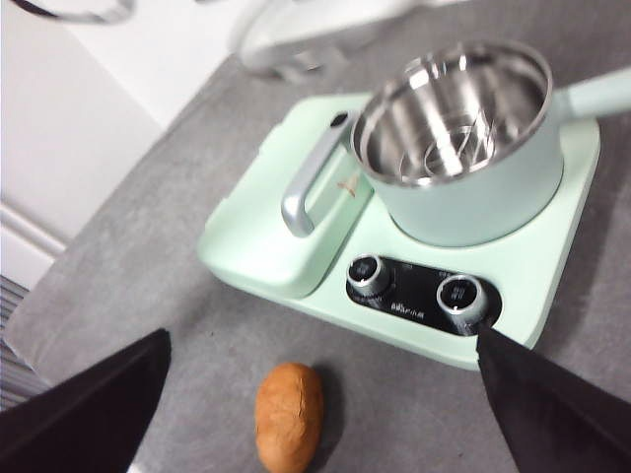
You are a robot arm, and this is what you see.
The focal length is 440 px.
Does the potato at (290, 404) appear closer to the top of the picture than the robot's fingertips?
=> No.
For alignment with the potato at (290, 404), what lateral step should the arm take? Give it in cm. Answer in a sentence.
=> I need to move sideways to line up with the potato at (290, 404), and the move is 2.8 cm left.
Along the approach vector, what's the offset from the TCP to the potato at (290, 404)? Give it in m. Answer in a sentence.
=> The approach depth from the fingertips to the potato at (290, 404) is about 0.191 m.
